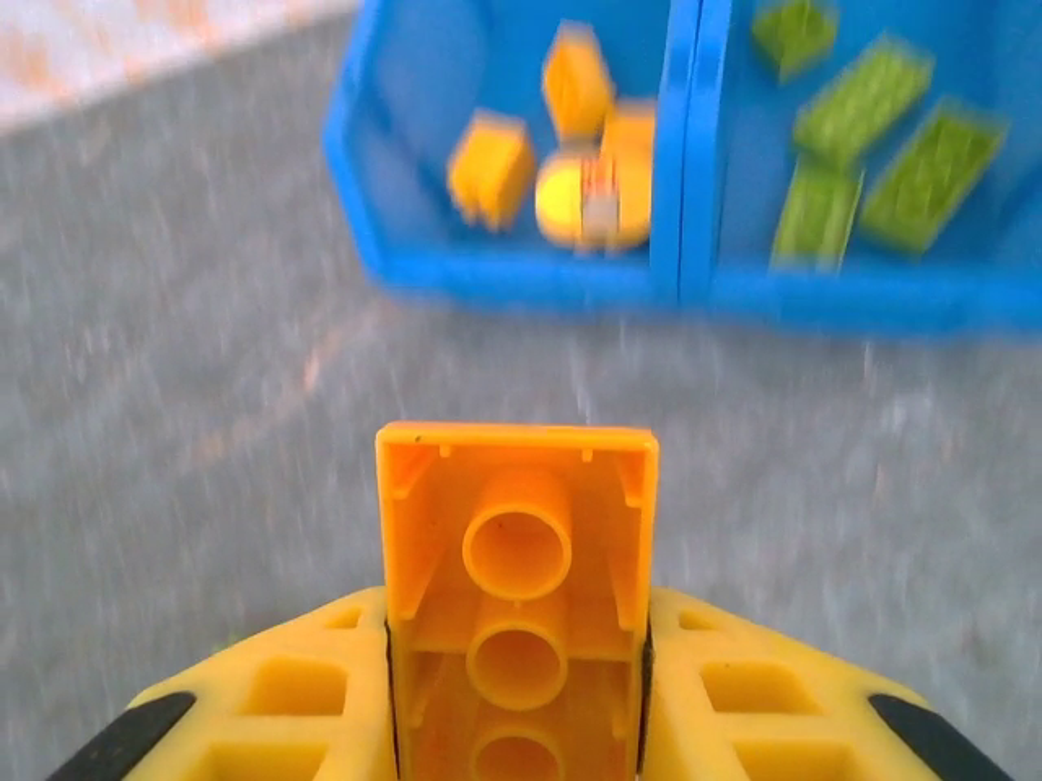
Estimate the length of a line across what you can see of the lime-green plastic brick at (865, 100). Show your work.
Real span ~ 3.7 cm
Edge pixels: (840, 74), (890, 127)
Span in the image = sqrt((890 - 840)**2 + (127 - 74)**2) = 73 px
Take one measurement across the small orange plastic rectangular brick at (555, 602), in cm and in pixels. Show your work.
Real span ~ 3.2 cm
Edge pixels: (388, 602), (647, 602)
Span in the image = 647 - 388 = 259 px
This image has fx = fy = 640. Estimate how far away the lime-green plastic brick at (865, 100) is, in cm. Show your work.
Depth = focal length * real span / span in the image = 640 * 3.7 / 73 = 32.4 cm
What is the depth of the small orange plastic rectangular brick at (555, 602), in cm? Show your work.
Depth = focal length * real span / span in the image = 640 * 3.2 / 259 = 7.9 cm
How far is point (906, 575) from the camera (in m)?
0.269
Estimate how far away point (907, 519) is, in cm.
27.5
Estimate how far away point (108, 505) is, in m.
0.381
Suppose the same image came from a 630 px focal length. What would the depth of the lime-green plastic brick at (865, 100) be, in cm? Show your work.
Depth = focal length * real span / span in the image = 630 * 3.7 / 73 = 31.9 cm
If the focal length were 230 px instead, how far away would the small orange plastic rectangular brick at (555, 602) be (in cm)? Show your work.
Depth = focal length * real span / span in the image = 230 * 3.2 / 259 = 2.8 cm
